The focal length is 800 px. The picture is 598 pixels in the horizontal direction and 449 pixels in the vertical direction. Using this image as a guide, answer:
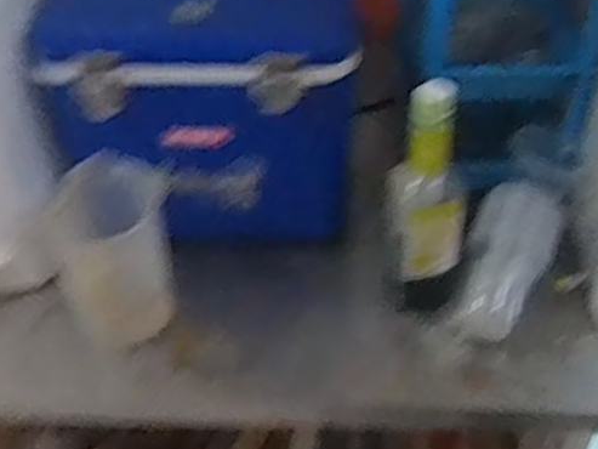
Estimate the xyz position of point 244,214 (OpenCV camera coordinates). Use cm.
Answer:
(-6.1, -1.2, 90.4)

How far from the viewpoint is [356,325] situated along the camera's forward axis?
854mm

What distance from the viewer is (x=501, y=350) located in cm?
83.0

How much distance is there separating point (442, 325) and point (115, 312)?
344 mm

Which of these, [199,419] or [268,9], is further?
[268,9]

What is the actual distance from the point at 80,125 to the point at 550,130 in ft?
1.652

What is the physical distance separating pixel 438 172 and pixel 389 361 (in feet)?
0.676

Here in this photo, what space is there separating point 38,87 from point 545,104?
1.755ft

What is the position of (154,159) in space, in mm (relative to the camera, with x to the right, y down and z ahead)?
(-150, -68, 847)

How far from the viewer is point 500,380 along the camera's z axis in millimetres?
807

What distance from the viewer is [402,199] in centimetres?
80.8

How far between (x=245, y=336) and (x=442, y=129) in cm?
30.1

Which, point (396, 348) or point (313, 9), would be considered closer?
point (396, 348)

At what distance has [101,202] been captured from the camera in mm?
804

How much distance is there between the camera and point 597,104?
85.2 centimetres

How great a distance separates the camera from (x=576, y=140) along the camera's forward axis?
0.871 m

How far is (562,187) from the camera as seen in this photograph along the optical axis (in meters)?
0.882

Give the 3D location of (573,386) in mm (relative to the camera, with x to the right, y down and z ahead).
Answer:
(287, 170, 816)

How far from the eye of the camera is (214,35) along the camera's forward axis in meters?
0.945

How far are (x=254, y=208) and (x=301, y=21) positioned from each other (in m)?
0.237

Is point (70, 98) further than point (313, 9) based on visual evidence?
No
